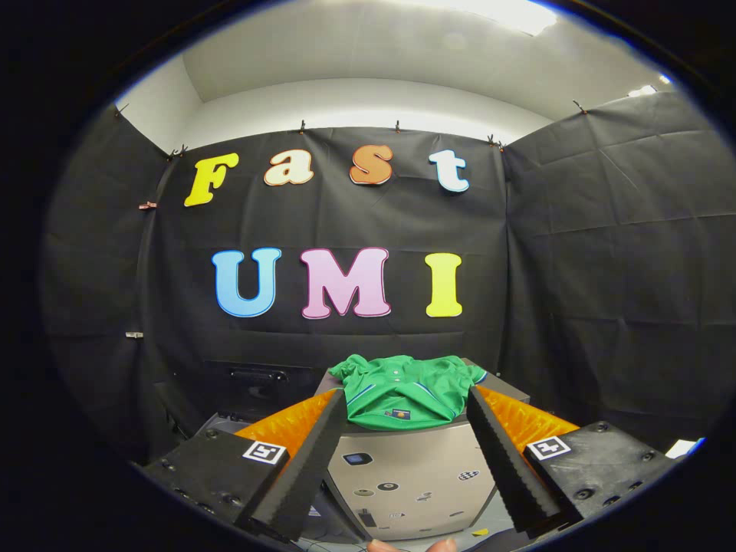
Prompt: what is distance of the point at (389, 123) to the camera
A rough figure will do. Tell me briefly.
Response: Estimated at 112 cm.

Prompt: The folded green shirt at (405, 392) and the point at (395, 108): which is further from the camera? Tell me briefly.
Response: The point at (395, 108), by depth.

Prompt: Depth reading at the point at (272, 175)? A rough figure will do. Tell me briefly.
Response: It's 103 cm away.

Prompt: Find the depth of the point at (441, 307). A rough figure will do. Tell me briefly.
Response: Somewhere near 100 cm.

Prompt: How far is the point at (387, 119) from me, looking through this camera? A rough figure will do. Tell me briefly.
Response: Roughly 113 cm.

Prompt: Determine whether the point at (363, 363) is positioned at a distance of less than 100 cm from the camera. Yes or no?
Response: Yes.

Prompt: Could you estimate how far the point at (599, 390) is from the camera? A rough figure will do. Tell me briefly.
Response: Maybe 47 cm.

